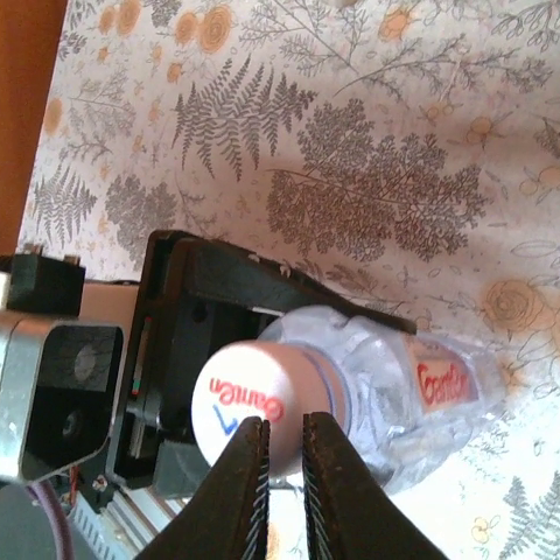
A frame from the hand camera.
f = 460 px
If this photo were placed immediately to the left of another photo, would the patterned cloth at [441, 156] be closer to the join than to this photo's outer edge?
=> Yes.
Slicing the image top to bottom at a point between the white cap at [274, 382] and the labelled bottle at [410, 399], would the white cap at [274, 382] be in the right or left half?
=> Left.
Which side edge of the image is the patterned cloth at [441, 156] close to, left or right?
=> Right.
